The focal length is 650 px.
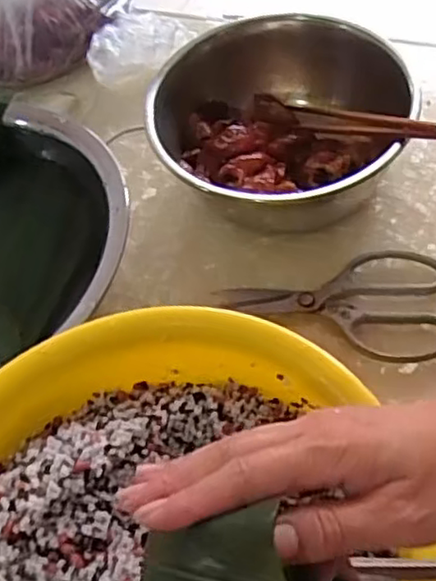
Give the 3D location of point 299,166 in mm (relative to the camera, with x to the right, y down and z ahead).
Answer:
(83, -126, 639)

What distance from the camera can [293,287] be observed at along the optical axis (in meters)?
0.603

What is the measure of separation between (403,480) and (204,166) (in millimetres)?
418

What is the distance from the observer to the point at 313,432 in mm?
279

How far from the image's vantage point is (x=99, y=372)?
1.542ft

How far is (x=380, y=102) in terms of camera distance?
679 millimetres

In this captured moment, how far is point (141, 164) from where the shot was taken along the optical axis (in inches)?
27.15

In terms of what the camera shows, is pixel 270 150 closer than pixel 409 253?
No

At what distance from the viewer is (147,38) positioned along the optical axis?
2.371 ft

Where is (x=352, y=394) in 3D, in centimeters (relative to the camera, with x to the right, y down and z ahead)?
(8.6, 6.4, 41.2)

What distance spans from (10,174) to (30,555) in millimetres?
383

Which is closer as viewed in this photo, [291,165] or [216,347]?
[216,347]

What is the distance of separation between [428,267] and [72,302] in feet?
1.095

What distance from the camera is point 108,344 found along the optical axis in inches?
17.78

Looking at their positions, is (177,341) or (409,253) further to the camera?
(409,253)

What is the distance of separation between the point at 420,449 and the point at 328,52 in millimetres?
504

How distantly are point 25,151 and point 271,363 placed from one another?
0.369 metres

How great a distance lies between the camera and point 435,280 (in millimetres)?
565

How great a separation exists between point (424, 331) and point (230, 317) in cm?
19.2

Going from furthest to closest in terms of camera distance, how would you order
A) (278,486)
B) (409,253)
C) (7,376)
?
(409,253)
(7,376)
(278,486)

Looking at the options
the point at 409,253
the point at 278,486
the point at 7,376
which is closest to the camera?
the point at 278,486

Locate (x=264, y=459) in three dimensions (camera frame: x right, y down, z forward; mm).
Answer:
(20, 68, 275)

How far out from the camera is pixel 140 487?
0.978ft
